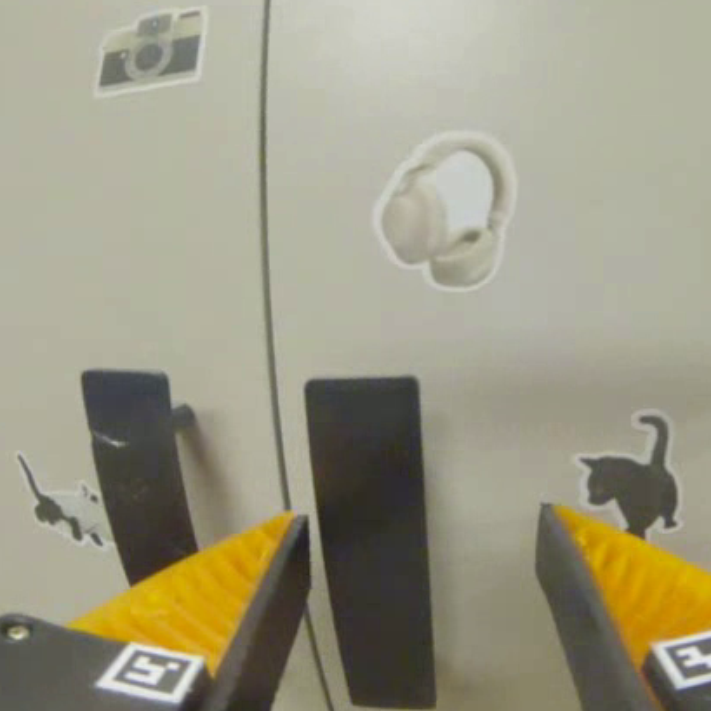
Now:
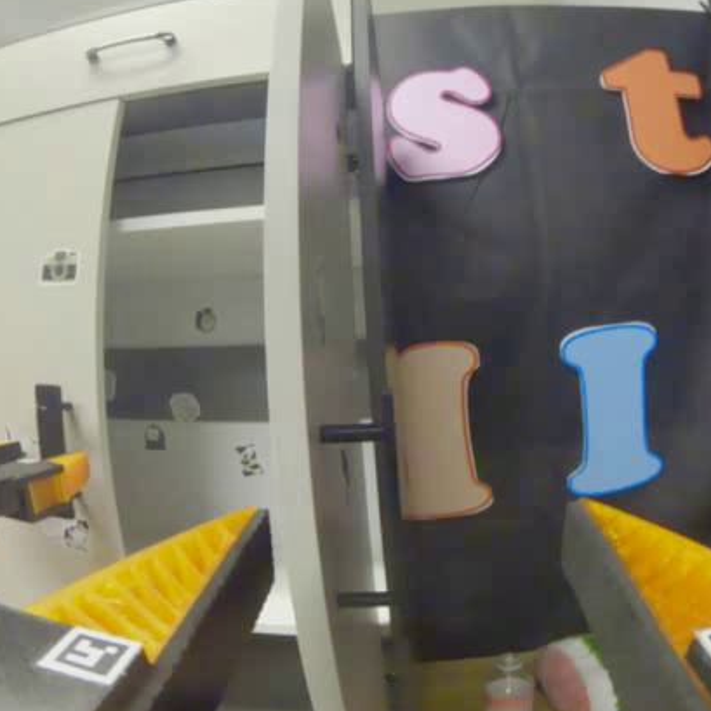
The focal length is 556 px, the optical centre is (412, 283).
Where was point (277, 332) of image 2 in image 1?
moved
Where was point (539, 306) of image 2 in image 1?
out of view
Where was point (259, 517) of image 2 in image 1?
moved
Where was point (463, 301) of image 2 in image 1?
out of view
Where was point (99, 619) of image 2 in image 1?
on the gripper
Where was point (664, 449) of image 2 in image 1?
out of view
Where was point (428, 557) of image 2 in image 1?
hidden
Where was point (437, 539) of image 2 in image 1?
hidden
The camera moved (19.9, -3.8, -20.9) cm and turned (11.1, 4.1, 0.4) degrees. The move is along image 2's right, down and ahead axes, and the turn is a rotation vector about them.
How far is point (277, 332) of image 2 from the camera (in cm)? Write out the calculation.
Match in image 1: it moved, so can't triangulate
Depth ≈ 20.3 cm
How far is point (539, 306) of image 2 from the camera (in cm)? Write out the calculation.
Match in image 1: out of view, so can't triangulate
Depth ≈ 80.4 cm
